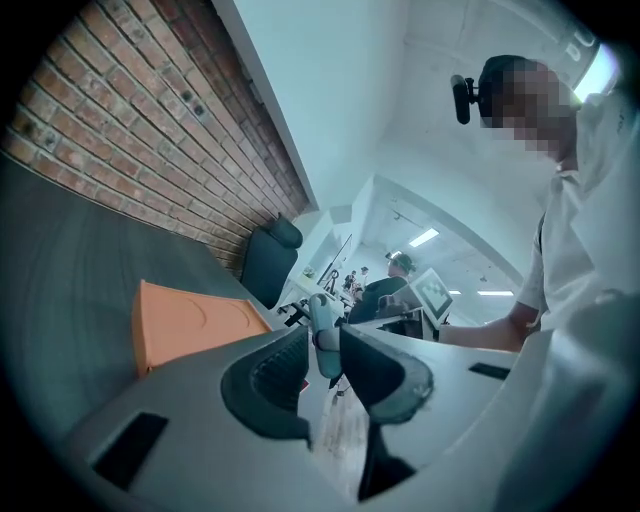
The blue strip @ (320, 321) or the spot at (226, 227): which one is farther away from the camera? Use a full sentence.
Comparing the spot at (226, 227) and the blue strip @ (320, 321), the more distant object is the spot at (226, 227).
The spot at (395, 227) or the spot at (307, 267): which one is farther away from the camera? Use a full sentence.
Comparing the spot at (307, 267) and the spot at (395, 227), the more distant object is the spot at (395, 227).
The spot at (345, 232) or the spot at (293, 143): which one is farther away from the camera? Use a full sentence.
Comparing the spot at (293, 143) and the spot at (345, 232), the more distant object is the spot at (345, 232).
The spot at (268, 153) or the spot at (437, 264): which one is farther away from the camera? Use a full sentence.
Comparing the spot at (437, 264) and the spot at (268, 153), the more distant object is the spot at (437, 264).
